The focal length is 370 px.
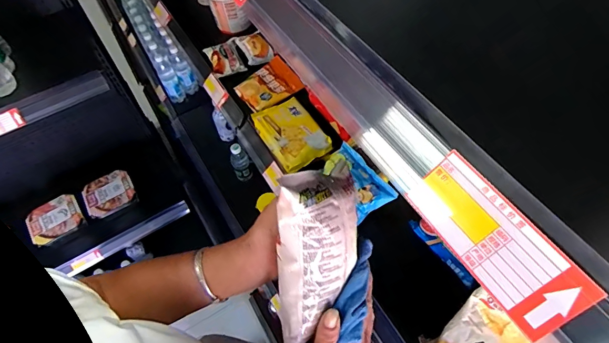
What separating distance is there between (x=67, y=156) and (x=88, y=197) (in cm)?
19.8

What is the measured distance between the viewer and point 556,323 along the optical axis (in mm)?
170

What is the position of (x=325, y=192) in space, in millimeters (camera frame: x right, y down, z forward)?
(20, 21, 363)

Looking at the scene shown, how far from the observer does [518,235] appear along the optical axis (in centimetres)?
18.3

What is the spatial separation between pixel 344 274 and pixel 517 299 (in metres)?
0.21

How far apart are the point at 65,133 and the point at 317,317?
1218 millimetres

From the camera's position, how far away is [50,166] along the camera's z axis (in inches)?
51.41

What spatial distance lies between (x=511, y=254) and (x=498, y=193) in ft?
0.10

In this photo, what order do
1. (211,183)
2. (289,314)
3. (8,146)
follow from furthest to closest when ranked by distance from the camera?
(211,183) → (8,146) → (289,314)

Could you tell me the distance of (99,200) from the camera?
122.8 centimetres

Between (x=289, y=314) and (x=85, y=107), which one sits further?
(x=85, y=107)

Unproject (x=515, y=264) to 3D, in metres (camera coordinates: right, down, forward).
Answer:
(0.103, 0.045, 0.183)

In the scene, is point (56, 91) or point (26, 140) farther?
point (26, 140)

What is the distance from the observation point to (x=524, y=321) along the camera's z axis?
0.18m

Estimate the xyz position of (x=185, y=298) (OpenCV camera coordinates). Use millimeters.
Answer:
(-138, 148, 435)

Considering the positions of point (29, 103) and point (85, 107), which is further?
point (85, 107)

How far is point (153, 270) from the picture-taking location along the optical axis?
0.43m

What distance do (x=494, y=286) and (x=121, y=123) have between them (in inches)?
53.37

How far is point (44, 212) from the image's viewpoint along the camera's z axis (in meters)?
1.20

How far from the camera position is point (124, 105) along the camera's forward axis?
4.092ft

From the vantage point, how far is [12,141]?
117.1 cm

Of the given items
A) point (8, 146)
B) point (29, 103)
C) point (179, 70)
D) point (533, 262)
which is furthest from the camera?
point (179, 70)

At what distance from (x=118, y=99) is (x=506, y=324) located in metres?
1.22
